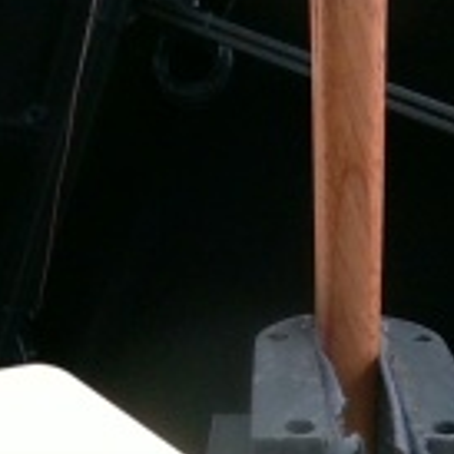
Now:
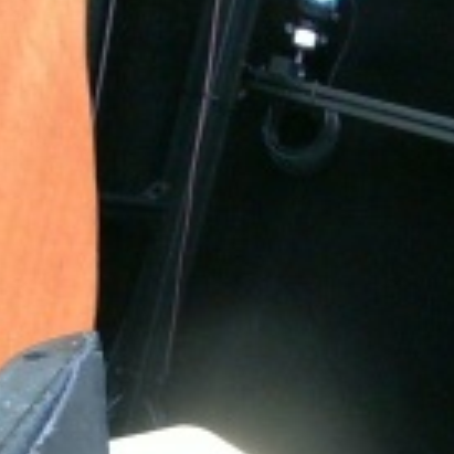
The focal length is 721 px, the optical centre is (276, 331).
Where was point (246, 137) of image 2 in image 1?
[135, 64]
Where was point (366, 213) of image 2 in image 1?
[253, 156]
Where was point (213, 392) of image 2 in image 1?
[88, 331]
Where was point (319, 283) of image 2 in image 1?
[203, 224]
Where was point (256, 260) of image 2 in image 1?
[139, 195]
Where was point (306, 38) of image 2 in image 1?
out of view
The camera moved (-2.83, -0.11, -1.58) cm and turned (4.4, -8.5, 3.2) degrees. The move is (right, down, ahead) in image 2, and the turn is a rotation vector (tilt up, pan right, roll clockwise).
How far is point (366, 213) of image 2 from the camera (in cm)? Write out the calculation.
In image 1: (253, 156)
Lens distortion: small
With the camera's turn undone = (253, 156) rotated by (-4.4, 8.5, -3.2) degrees = (352, 212)
Disparity in x = 352 - 366 = -14 px
Pixels from centre = 352 - 276 = 76 px
Depth = (focal length · move right - pixels from centre · move ahead) / disparity = (721 · (-2.83) - 76 · (-1.58)) / (-14) = (-2040.43 - (-120.08)) / (-14) = -1920.35 / (-14) = 137.2 cm
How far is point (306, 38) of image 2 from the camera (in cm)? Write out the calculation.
In image 1: out of view, so can't triangulate
Depth ≈ 138.3 cm
